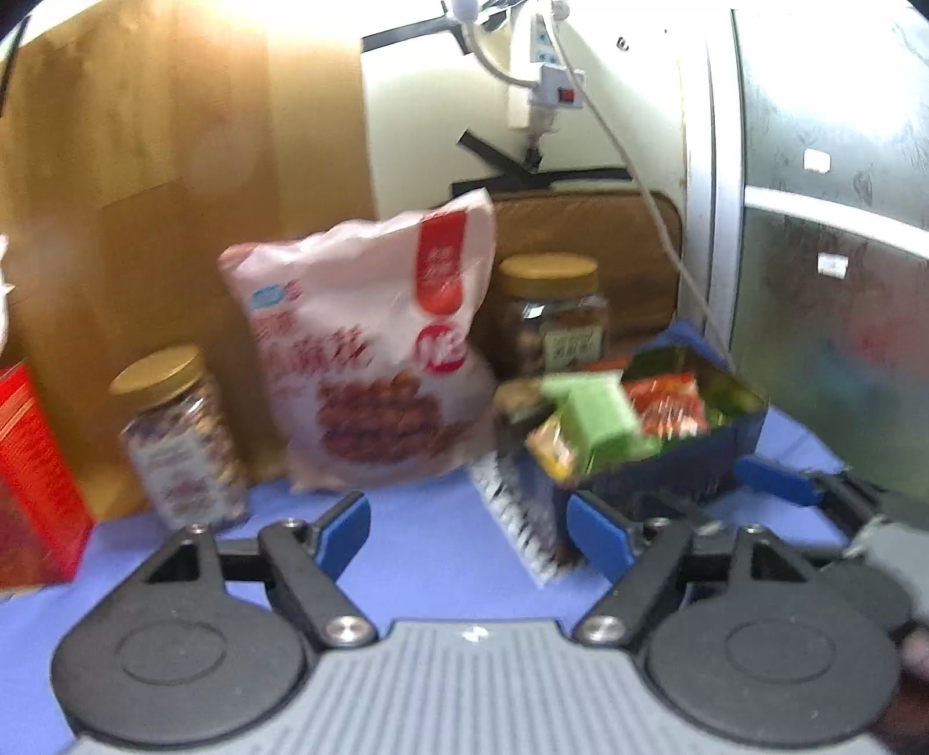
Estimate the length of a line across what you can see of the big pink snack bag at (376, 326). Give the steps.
Real size ≈ 23.5 cm
Opposite edges: (352, 220), (412, 481)
Size in the image = √((412 - 352)² + (481 - 220)²) = 268 px
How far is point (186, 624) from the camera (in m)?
0.050
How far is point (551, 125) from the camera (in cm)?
36.1
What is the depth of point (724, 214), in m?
0.449
